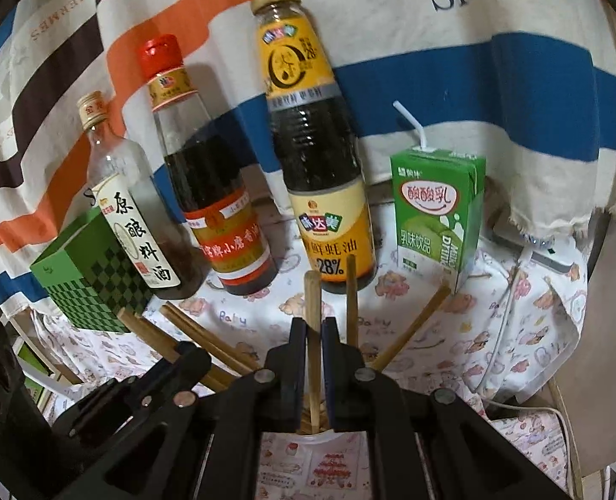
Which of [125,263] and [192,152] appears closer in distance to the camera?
[192,152]

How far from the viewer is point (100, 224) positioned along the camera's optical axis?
22.5 cm

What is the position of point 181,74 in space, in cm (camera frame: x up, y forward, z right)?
(13.9, 15.3, -10.0)

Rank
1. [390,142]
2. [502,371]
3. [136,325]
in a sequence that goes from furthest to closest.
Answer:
[502,371] > [390,142] > [136,325]

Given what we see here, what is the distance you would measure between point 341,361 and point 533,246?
0.747ft

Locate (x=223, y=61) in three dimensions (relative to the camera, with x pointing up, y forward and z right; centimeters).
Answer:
(14.6, 15.3, -6.6)

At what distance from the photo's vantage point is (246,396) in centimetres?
6.7

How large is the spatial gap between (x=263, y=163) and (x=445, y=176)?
0.143m

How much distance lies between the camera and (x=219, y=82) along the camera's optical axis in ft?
0.639

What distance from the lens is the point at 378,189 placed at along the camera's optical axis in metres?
0.278

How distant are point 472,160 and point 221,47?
0.651 ft

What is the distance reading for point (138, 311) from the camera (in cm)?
26.7

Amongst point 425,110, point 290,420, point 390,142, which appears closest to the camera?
point 290,420

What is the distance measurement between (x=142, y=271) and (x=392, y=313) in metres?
0.269

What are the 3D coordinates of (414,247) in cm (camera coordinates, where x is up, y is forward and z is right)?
(0.3, 20.6, 9.0)

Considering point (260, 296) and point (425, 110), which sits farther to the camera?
point (260, 296)

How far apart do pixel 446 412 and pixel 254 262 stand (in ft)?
0.684

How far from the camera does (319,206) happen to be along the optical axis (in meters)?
0.176

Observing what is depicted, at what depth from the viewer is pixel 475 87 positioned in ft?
0.453

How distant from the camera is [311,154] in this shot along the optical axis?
0.157m

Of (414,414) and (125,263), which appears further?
(125,263)

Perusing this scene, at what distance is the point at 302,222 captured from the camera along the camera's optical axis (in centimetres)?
19.4

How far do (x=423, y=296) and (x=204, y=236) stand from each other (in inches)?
7.71
